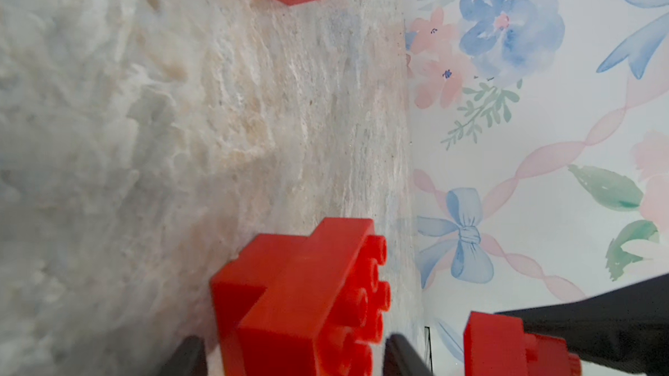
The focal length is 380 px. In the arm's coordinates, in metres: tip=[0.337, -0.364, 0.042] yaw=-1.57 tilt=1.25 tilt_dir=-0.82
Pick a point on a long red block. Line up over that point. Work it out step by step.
Long red block: pixel (523, 370)
Where the gripper would land: (297, 347)
Gap right in the picture ≈ 0.085 m
Gap up in the picture ≈ -0.021 m
Picture right, in the arm's axes = (cos(yaw), sin(yaw)) = (cos(-1.57), sin(-1.57)) = (0.001, -1.000)
Picture up, in the arm's axes = (-sin(yaw), cos(yaw)) = (1.000, 0.001)
Move = gap right × picture right + gap up × picture up = 0.085 × (0.001, -1.000) + (-0.021) × (1.000, 0.001) = (-0.021, -0.085) m
New position = tip + move = (0.337, -0.364) + (-0.021, -0.085) = (0.316, -0.449) m
Distance to move = √((-0.021)² + (-0.085)²) = 0.088 m
Lined up before moving (within 0.02 m)? 0.088 ≥ 0.02, so no
